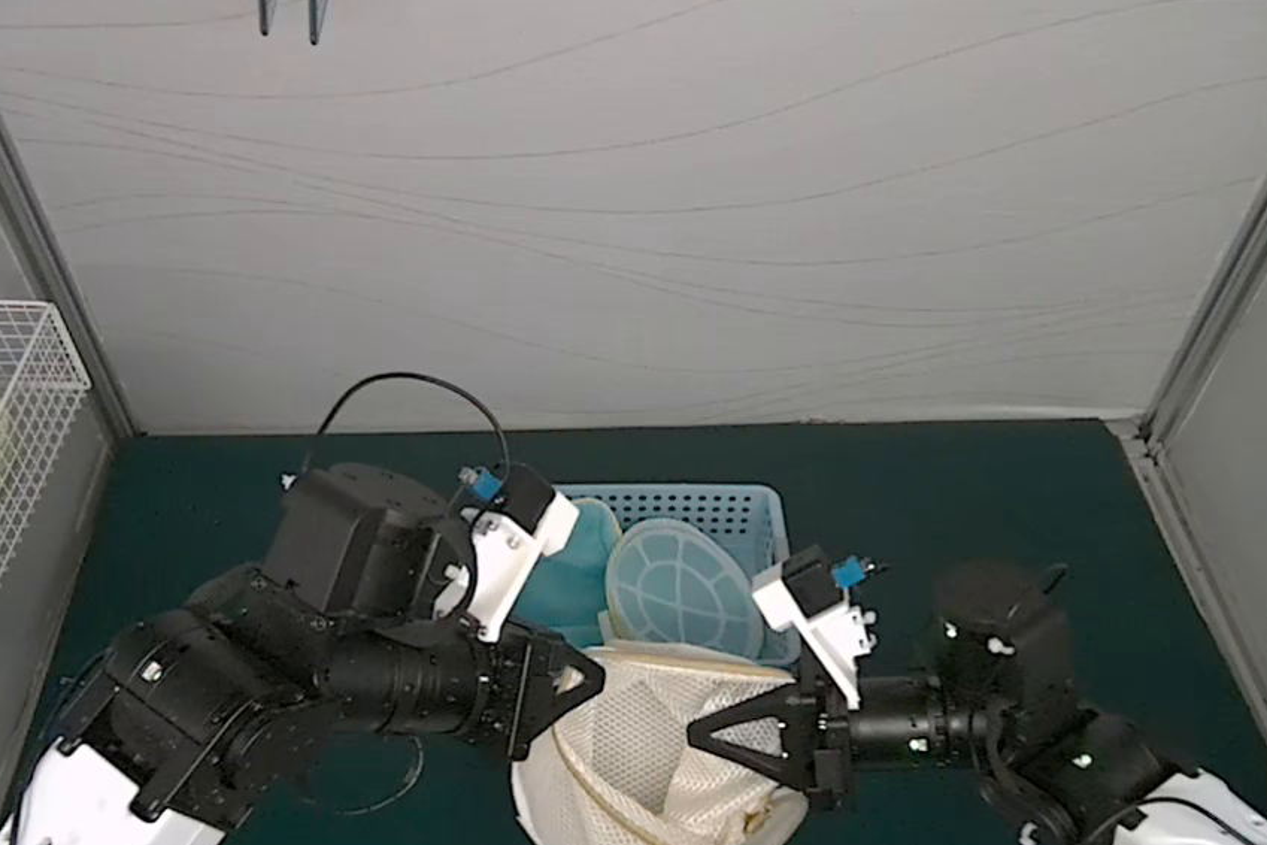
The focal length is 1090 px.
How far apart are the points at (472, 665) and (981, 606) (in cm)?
27.8
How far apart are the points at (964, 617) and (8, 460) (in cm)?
60.5
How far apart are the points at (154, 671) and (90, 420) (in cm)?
89.0
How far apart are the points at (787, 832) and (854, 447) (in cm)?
55.4
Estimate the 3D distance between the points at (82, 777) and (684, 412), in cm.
90.4
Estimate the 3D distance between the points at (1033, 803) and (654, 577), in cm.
51.2
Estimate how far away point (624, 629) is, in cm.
98.0
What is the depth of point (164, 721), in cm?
42.6
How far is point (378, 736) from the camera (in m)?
0.519
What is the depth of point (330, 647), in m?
0.466
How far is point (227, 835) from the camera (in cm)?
45.4
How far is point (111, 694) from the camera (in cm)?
43.5
